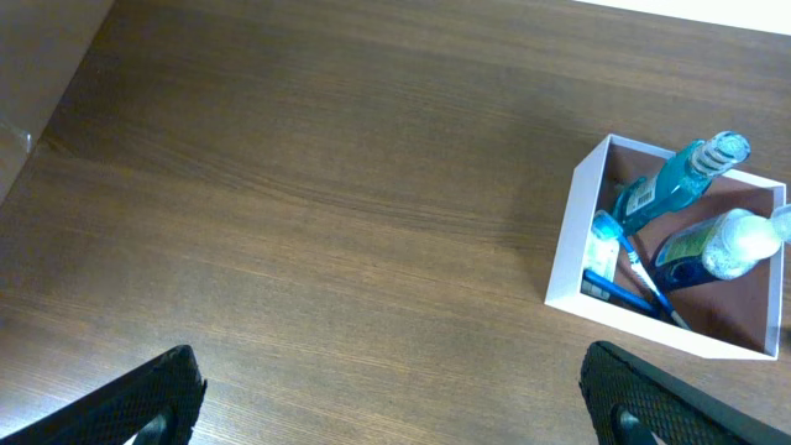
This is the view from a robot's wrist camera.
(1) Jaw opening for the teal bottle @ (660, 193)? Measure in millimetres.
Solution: approx. 49 mm
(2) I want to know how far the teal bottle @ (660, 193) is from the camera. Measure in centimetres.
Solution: approx. 41.2 cm
